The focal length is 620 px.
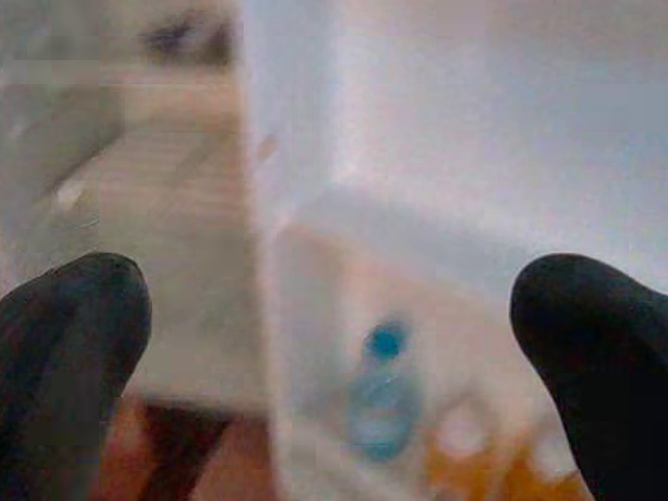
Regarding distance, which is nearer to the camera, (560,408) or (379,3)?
(560,408)

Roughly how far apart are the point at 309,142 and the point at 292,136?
0.017 meters

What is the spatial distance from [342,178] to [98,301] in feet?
1.331

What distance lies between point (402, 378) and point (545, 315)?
0.449 metres

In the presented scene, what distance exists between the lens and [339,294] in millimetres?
542

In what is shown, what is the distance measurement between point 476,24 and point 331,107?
0.128 m

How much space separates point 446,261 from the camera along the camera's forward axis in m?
0.418

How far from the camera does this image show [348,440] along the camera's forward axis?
56.8 centimetres

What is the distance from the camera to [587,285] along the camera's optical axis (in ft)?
0.299

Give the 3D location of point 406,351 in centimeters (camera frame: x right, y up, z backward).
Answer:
(6.1, -8.6, -52.9)

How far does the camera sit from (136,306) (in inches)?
3.79

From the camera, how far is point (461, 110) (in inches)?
15.46

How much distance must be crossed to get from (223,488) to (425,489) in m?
0.342

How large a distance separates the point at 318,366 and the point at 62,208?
443 mm

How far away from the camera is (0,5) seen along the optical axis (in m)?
0.687

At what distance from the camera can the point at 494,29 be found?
353 millimetres

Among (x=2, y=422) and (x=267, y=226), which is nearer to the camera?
(x=2, y=422)

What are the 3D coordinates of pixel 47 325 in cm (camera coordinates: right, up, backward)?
(-3.4, -0.9, -7.1)

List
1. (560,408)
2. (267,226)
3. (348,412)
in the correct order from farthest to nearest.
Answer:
(348,412), (267,226), (560,408)

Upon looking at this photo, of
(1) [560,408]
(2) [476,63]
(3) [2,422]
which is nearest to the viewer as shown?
(3) [2,422]

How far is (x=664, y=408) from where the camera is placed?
0.073 metres

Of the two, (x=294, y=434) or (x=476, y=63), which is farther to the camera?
(x=294, y=434)

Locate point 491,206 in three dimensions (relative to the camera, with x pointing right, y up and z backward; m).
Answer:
(0.101, 0.028, -0.406)
